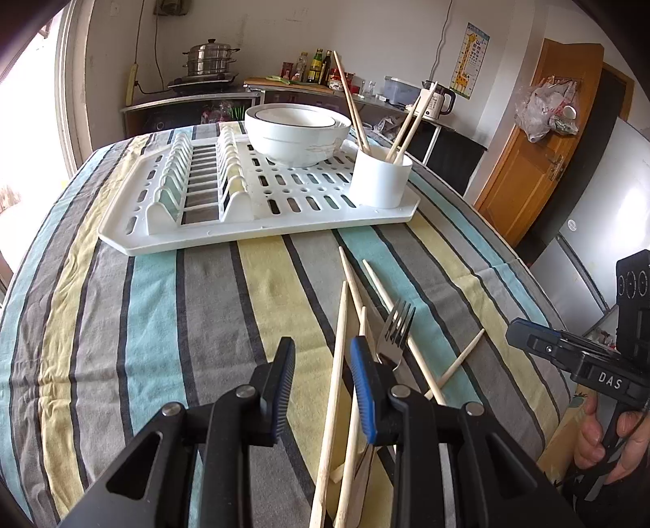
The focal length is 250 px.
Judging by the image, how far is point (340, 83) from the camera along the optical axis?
1135 mm

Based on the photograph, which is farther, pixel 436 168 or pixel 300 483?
pixel 436 168

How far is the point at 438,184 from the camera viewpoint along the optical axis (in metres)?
0.431

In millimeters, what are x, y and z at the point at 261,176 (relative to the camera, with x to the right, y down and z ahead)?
(-80, -138, 306)

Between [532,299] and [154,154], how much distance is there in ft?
2.082

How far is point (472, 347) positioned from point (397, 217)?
16.1 centimetres

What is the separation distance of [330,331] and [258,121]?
0.864 feet

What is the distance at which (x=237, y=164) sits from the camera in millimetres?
252

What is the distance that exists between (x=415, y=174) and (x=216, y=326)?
0.443 meters

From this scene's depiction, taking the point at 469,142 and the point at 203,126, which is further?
the point at 469,142

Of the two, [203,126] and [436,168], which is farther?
[436,168]

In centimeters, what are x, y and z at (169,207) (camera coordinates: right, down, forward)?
(-15.0, -7.1, 20.7)

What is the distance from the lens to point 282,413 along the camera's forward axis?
77 mm

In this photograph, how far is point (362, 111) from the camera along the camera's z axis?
1417 mm

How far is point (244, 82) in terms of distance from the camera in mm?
850

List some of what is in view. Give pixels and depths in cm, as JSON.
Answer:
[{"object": "striped cloth", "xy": [170, 325], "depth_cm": 15.6}, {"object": "drying rack", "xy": [260, 231], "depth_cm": 21.6}]

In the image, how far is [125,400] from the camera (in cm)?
11.1

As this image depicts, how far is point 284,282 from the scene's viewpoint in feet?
0.663
